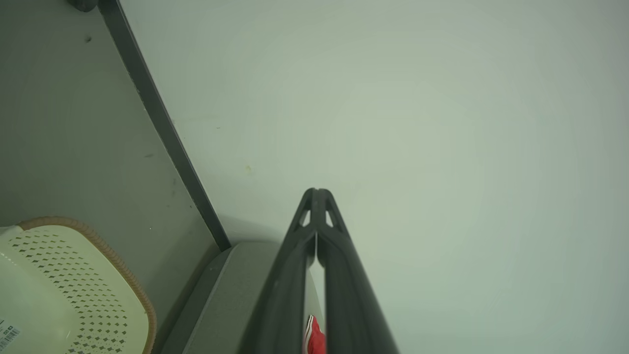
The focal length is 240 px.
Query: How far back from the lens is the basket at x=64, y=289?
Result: About 37.5 cm.
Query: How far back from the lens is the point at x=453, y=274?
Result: About 83.3 cm.
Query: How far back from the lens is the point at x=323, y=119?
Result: About 56.7 cm.
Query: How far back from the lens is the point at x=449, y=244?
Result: About 75.6 cm.
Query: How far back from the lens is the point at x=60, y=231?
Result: About 29.0 cm.
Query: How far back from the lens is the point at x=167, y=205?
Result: About 65.2 cm.
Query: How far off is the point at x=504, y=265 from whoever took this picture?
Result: About 77.6 cm.
